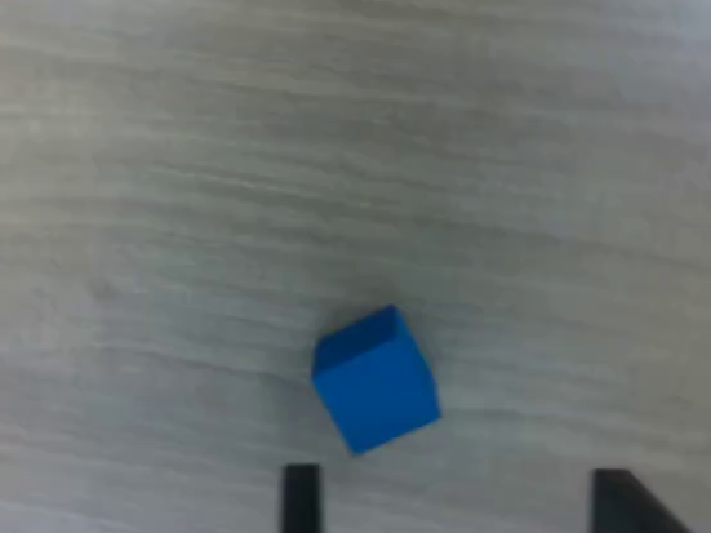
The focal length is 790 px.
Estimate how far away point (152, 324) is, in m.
0.229
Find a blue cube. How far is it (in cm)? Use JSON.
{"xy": [373, 382], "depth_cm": 20.2}
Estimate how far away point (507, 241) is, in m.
0.215
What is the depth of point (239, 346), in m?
0.229
